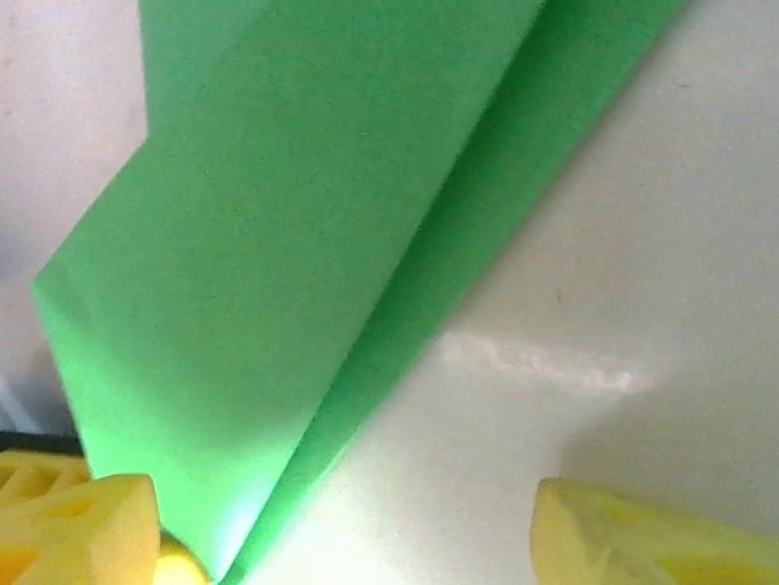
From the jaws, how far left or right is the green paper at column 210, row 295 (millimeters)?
23 mm left
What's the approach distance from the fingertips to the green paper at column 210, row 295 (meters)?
approx. 0.029 m
